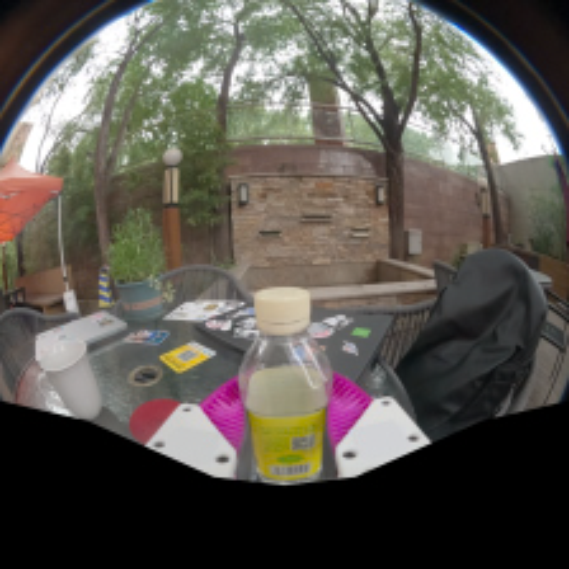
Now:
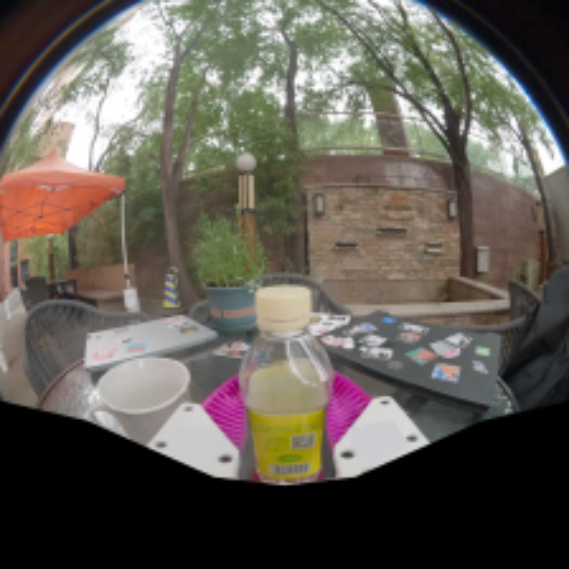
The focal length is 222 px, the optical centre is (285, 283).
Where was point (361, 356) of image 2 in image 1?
[234, 337]
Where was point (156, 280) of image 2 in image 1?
[91, 280]
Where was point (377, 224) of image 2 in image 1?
[301, 212]
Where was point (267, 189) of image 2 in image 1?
[192, 181]
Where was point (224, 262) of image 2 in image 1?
[129, 261]
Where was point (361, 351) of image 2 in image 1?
[236, 333]
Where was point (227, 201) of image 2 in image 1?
[154, 196]
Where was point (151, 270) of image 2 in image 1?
[86, 270]
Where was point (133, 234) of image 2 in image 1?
[69, 235]
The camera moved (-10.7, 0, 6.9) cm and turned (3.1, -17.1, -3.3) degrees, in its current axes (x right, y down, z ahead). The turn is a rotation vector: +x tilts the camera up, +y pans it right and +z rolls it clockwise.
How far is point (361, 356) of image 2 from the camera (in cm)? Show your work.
In image 1: (234, 337)
Lens distortion: too large to triangulate
Depth ≈ 33.6 cm
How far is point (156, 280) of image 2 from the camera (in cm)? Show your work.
In image 1: (91, 280)
Lens distortion: too large to triangulate
Depth ≈ 322.8 cm
